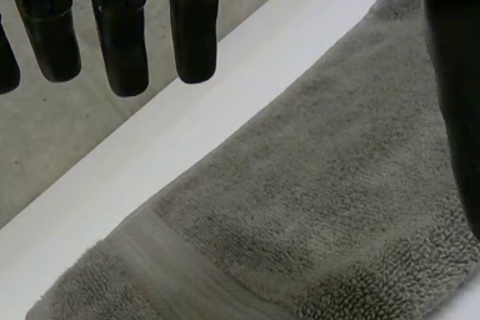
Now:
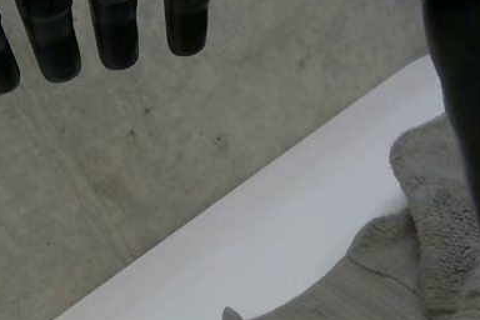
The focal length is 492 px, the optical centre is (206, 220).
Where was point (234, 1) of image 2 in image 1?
out of view
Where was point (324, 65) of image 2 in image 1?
out of view
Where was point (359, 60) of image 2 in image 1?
out of view
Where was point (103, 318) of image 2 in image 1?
[118, 160]
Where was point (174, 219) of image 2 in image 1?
[168, 70]
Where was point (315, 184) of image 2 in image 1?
[319, 10]
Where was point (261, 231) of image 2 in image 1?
[272, 58]
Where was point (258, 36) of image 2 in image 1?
out of view
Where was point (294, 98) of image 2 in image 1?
out of view
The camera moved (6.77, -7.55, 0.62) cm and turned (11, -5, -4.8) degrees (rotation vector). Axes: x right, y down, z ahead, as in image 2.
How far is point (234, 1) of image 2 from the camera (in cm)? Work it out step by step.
Same point in image 1: out of view, so can't triangulate
Estimated depth ≈ 74.8 cm
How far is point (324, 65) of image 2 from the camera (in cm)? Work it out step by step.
Same point in image 1: out of view, so can't triangulate
Estimated depth ≈ 82.3 cm
